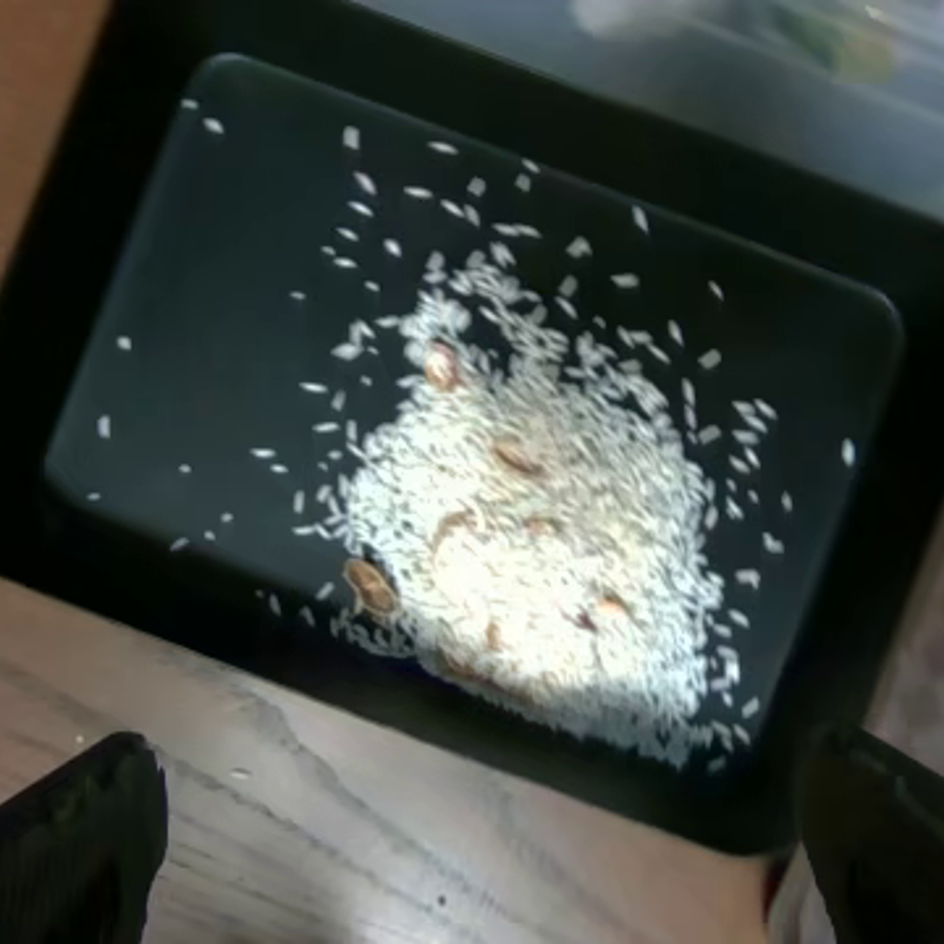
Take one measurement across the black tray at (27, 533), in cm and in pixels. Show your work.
Actual size ~ 27.4 cm
Edges: (25, 235), (911, 568)
Size in pixels = sqrt((911 - 25)**2 + (568 - 235)**2) = 947 px
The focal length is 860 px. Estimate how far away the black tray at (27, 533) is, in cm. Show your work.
Depth = focal length * actual size / size in pixels = 860 * 27.4 / 947 = 24.9 cm
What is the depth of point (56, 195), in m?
0.24
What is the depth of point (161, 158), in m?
0.28
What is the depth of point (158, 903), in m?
0.28
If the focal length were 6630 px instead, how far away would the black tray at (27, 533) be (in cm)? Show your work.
Depth = focal length * actual size / size in pixels = 6630 * 27.4 / 947 = 191.8 cm
